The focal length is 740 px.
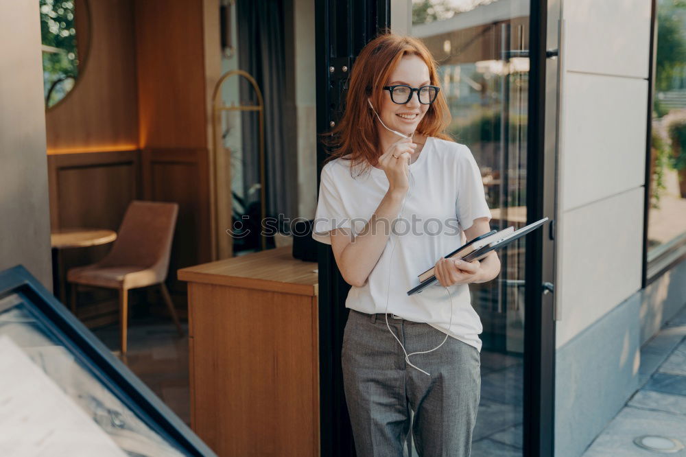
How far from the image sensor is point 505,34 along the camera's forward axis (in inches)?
103

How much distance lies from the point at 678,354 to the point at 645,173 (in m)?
1.49

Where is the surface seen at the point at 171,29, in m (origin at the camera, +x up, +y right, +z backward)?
(1.50, -1.30, -5.58)

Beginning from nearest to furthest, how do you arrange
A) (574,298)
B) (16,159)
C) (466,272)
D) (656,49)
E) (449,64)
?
(16,159)
(466,272)
(449,64)
(574,298)
(656,49)

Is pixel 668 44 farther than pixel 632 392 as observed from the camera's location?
Yes

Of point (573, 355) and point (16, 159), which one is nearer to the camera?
point (16, 159)

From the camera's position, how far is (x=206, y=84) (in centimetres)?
548

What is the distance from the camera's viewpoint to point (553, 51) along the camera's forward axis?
8.63ft

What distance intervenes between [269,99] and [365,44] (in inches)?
172

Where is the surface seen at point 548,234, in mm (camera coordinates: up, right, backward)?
(-21, 754, -2709)

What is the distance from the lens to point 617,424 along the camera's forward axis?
3.82m

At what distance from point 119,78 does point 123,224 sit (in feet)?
3.84

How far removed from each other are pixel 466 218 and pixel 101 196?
4.37 meters

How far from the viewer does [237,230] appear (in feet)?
20.6

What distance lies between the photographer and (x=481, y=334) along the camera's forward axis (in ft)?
8.36

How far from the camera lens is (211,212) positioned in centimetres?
557

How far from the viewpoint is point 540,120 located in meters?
2.66

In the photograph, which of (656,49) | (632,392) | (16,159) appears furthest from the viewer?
(656,49)

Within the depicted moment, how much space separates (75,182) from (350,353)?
13.5 ft

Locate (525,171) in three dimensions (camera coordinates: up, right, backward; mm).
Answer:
(210, 670, -2705)

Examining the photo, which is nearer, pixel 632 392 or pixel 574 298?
pixel 574 298

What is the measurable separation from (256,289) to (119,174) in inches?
139

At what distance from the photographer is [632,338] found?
4.13m
